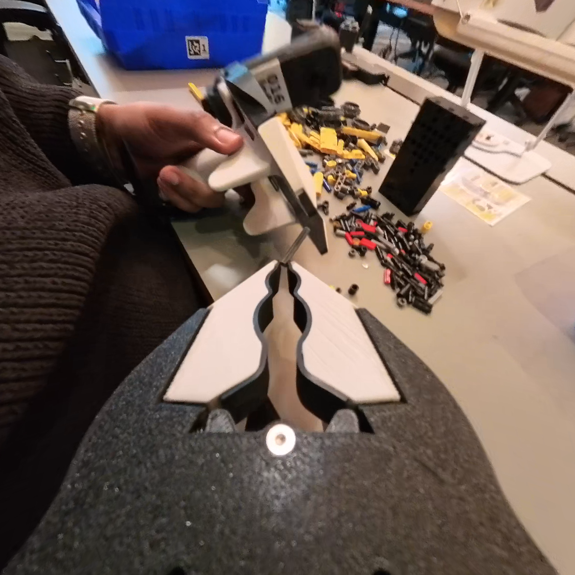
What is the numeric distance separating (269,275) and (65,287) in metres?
0.096

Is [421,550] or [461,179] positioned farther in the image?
[461,179]

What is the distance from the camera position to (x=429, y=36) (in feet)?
4.925

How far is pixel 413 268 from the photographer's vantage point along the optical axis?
23.7 centimetres

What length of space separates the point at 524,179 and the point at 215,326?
21.40 inches

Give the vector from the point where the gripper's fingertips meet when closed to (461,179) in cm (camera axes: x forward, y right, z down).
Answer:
(21.6, 26.6, -15.1)

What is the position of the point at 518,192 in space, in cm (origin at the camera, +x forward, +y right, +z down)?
(37.0, 35.5, -14.6)

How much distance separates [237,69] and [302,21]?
626mm

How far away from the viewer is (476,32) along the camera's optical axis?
1.095ft

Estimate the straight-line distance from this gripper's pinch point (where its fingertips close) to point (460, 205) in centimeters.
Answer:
30.8

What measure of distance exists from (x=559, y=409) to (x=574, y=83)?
389 millimetres

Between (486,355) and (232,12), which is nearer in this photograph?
(486,355)

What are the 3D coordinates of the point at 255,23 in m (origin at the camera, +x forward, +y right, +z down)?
(0.453, -0.060, -0.496)

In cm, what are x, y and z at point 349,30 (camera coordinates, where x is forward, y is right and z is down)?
(63.1, 16.1, -67.2)

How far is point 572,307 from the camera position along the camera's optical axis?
0.248 metres

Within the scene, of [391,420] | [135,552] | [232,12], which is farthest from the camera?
[232,12]

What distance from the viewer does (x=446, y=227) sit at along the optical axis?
0.971 ft

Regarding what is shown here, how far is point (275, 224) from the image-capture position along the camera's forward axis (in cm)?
20.1

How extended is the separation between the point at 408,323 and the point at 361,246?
9.0 centimetres

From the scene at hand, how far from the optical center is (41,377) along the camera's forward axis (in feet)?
0.334

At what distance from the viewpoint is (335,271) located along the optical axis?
232 mm

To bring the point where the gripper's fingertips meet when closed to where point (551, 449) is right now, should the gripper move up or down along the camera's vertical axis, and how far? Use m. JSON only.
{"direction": "down", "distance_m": 0.127}

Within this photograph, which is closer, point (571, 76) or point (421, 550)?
point (421, 550)

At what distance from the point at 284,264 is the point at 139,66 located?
0.516 m

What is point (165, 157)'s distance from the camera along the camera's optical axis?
0.203m

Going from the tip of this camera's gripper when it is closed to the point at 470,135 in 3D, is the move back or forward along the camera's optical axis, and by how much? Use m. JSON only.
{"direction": "forward", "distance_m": 0.067}

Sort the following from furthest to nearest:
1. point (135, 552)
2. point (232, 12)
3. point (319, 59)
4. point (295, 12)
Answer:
point (295, 12) → point (232, 12) → point (319, 59) → point (135, 552)
